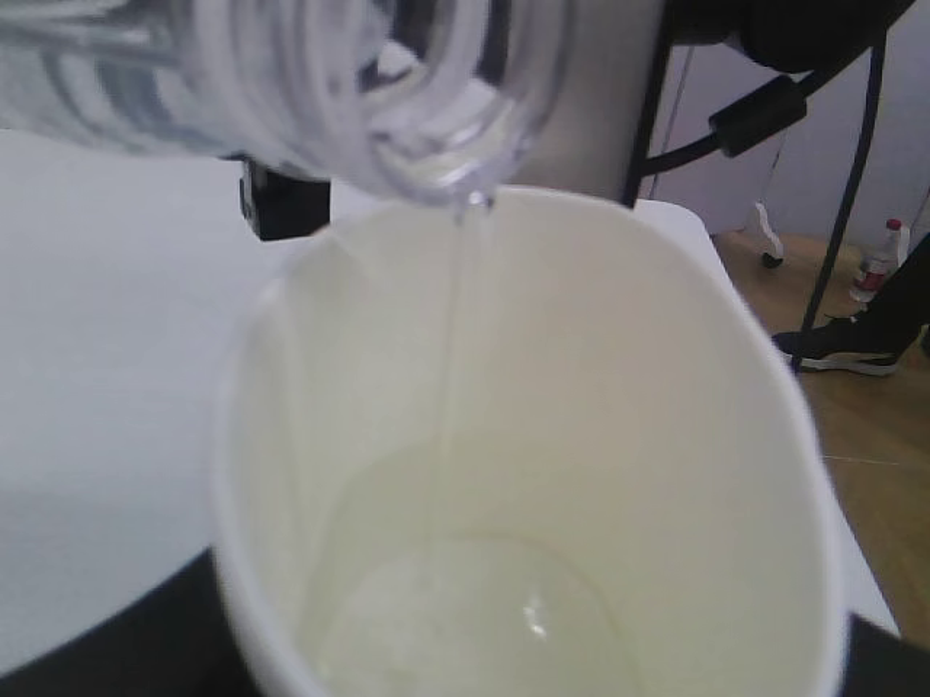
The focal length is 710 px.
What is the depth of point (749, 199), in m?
2.248
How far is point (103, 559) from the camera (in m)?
0.251
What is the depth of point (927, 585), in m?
1.289
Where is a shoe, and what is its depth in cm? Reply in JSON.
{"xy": [850, 344], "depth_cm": 184.9}
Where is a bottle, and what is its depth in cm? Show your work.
Location: (882, 260)
Edges: (850, 294), (906, 227)
Size in pixels = √((906 - 850)² + (294 - 227)²) = 87 px
Real size ≈ 26.7 cm
Distance = focal length · real size / size in pixels = 710 · 26.7 / 87 = 217.9 cm
